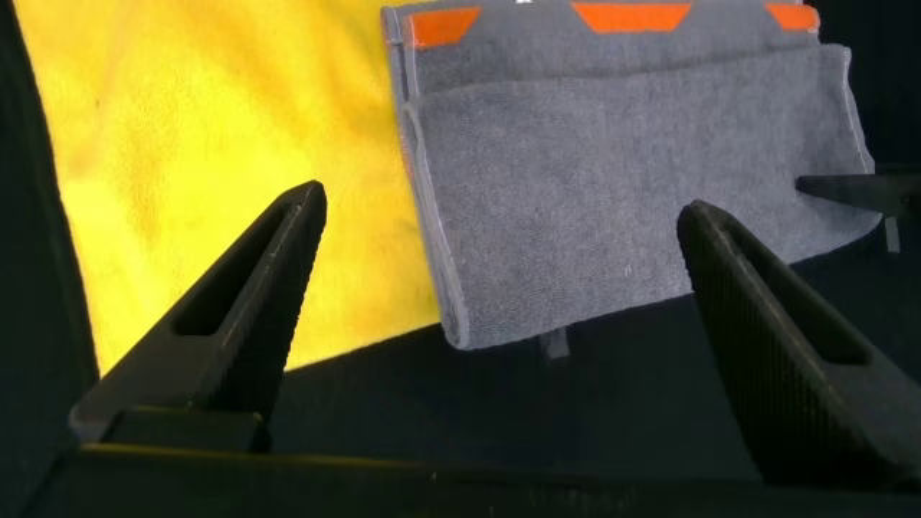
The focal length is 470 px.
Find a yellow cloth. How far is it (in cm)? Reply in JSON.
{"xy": [219, 101], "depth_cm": 23.9}
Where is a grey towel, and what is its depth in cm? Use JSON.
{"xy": [564, 163], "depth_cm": 27.8}
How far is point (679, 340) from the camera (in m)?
0.319
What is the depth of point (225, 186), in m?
0.243
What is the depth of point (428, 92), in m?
0.257
